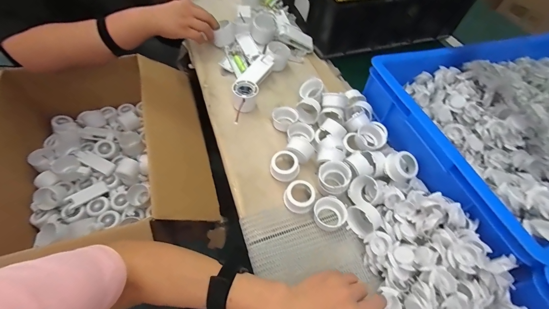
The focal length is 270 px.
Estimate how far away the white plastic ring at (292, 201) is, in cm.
45.8
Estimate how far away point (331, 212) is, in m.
0.433
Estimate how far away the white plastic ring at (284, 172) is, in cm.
48.9
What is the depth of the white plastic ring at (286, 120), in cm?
56.1
